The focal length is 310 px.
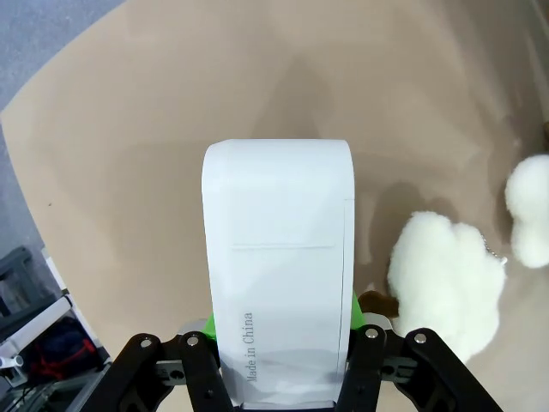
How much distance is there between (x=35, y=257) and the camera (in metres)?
1.09

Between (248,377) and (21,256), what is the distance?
4.873 feet

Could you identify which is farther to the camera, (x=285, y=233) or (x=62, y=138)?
(x=62, y=138)

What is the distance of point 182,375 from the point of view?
3.89 inches

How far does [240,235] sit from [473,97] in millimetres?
160

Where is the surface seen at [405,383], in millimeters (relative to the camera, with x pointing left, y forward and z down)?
(-49, 97, 65)

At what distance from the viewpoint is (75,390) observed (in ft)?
3.44

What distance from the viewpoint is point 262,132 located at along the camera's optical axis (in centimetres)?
15.6

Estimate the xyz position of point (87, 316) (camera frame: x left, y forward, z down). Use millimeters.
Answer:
(126, 176, 71)

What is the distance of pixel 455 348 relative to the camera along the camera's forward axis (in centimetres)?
13.6

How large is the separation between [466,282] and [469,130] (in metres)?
0.09

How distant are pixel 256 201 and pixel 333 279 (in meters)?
0.04

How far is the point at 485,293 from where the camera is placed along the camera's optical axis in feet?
0.45

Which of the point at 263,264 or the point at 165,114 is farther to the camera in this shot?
the point at 165,114

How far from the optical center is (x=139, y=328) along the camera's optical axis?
0.18 metres

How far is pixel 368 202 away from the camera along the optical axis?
0.16 metres
